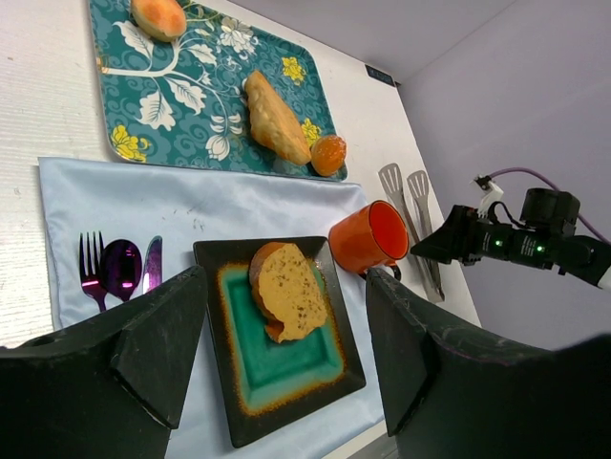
Query: Find the plate and give the pixel.
Result: (277, 368)
Query: Say whether point (495, 344) sits closer to the lens than point (277, 247) does. (Y/N)
Result: Y.
Query: How far away does point (445, 134) sit from the point where this was shot? Report lengths in inches.
Result: About 35.3 inches.
Query: So how far is the bread located at (289, 292) from point (35, 220)? Report lengths in inches.
Result: About 10.3 inches.
